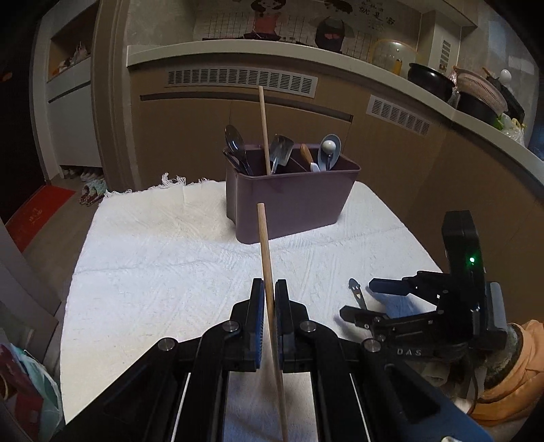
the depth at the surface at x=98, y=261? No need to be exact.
~21 centimeters
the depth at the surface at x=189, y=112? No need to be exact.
~70 centimeters
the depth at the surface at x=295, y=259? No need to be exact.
~28 centimeters
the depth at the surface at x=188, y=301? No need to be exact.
~21 centimeters
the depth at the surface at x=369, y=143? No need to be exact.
~68 centimeters
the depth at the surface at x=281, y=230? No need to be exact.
~30 centimeters
